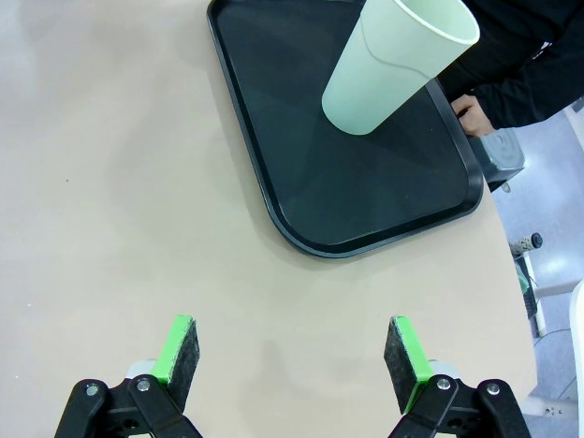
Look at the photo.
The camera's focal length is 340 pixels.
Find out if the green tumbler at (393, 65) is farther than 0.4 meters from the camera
nope
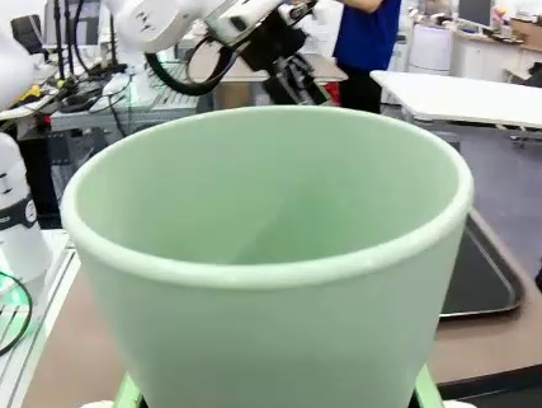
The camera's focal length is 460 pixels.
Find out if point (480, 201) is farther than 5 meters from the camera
nope
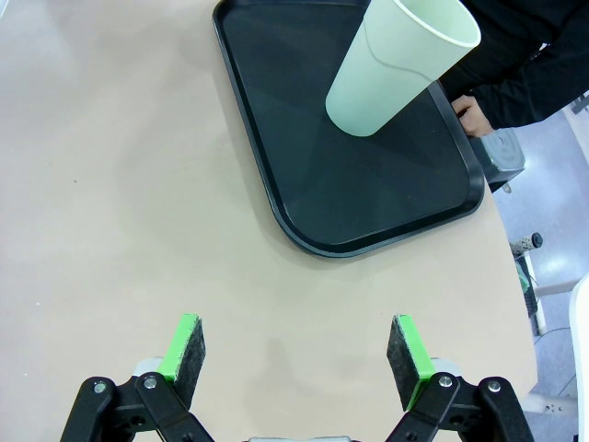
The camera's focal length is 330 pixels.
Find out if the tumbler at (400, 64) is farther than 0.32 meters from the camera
nope
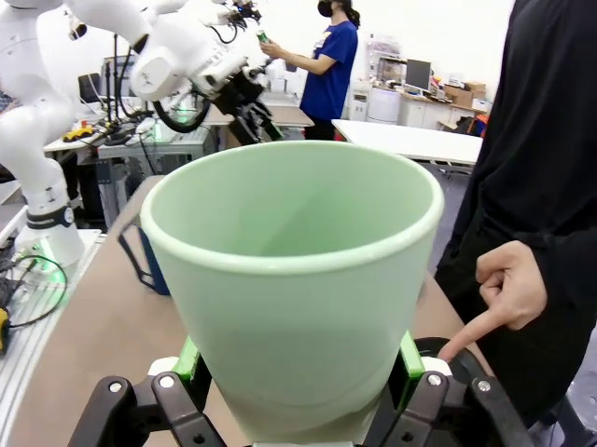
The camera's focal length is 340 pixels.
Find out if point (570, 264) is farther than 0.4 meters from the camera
nope
